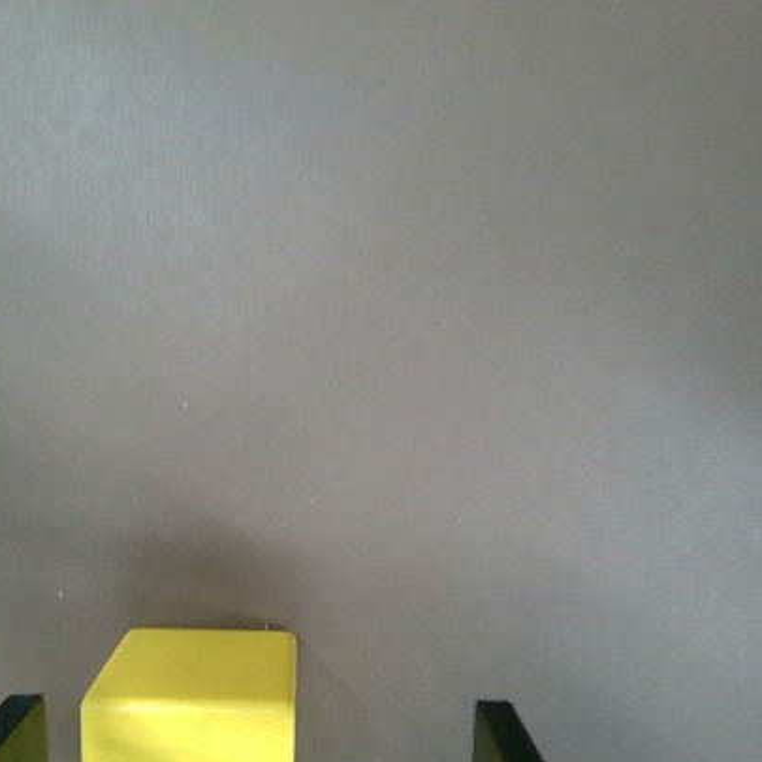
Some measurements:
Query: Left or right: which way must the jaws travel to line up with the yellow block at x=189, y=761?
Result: left
